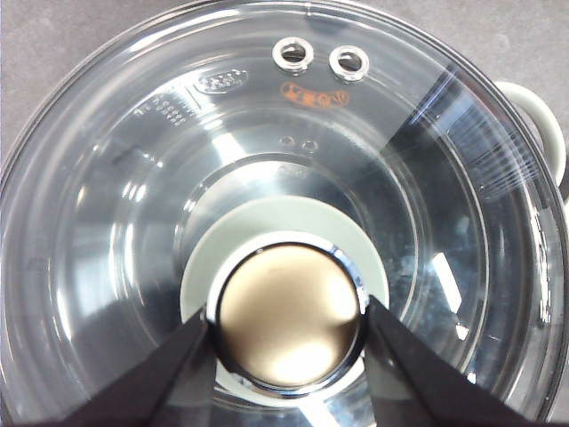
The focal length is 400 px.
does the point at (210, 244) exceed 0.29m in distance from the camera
no
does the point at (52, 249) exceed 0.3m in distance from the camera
no
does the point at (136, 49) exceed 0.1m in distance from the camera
yes
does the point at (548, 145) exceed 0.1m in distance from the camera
yes
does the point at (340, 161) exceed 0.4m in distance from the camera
no
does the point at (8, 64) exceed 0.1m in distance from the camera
yes
